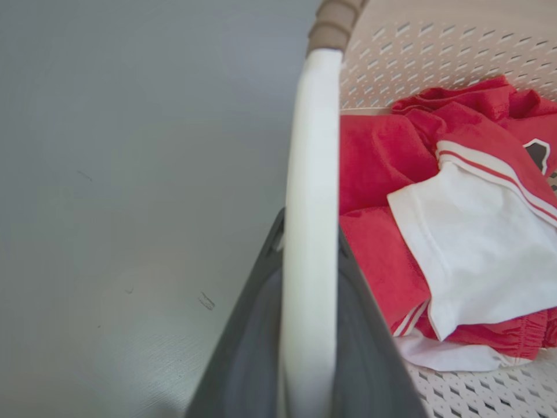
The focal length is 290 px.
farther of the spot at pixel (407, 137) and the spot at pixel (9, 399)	the spot at pixel (9, 399)
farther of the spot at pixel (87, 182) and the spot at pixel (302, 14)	the spot at pixel (302, 14)
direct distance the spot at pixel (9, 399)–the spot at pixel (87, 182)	0.245 meters
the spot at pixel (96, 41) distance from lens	0.327 meters
